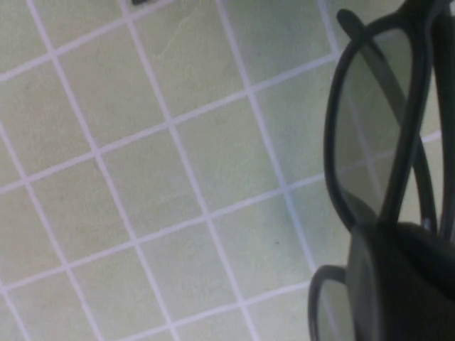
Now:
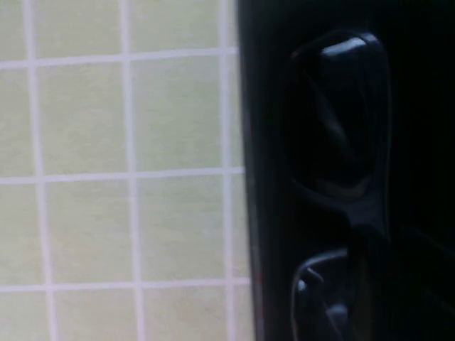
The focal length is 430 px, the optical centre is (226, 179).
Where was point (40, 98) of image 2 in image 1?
out of view
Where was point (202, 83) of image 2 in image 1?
out of view
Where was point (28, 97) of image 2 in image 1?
out of view
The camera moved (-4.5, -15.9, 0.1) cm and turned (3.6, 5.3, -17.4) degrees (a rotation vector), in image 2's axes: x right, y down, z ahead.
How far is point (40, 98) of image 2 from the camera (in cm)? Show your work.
Match in image 1: out of view, so can't triangulate
Depth ≈ 17.5 cm
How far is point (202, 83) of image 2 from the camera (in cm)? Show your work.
Match in image 1: out of view, so can't triangulate
Depth ≈ 16.9 cm
